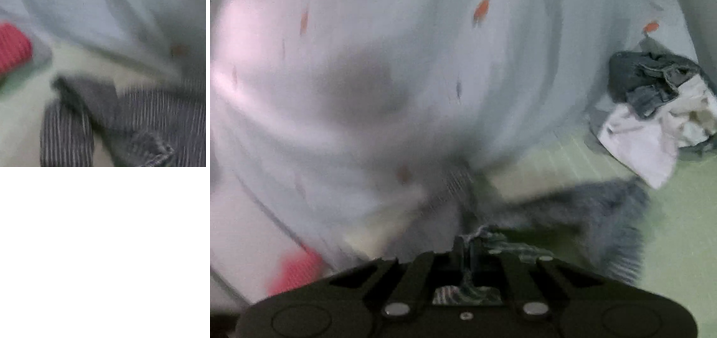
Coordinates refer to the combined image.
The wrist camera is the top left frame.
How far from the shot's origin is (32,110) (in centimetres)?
43.5

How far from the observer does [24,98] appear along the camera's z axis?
45.9cm

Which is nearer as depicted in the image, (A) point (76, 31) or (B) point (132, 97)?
(B) point (132, 97)

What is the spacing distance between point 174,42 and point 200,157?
32.8cm

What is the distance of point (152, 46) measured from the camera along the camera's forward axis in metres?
0.602

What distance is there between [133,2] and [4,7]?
0.461 metres

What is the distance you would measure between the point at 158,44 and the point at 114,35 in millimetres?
137

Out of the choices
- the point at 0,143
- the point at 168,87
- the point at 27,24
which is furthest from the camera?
the point at 27,24

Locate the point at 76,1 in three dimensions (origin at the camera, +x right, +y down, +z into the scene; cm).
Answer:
(-8.4, -25.2, 60.3)

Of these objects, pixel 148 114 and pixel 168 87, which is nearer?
pixel 148 114

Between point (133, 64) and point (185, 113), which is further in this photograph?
point (133, 64)

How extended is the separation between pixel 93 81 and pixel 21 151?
8.15 inches

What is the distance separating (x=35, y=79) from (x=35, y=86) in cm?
2.7

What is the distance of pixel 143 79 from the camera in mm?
595

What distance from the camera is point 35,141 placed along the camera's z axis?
377 millimetres

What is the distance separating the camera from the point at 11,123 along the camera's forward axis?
1.311 ft

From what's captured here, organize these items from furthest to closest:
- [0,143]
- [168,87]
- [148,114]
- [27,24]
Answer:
[27,24], [168,87], [148,114], [0,143]

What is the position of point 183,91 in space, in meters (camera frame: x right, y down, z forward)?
(0.223, 0.018, 0.551)

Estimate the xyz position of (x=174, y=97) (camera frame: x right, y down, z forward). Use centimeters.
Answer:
(19.0, 3.4, 53.4)

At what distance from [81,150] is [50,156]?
60 millimetres

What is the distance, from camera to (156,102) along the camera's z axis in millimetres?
506

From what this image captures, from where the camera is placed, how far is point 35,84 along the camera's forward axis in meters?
0.502

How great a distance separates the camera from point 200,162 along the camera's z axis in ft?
1.223
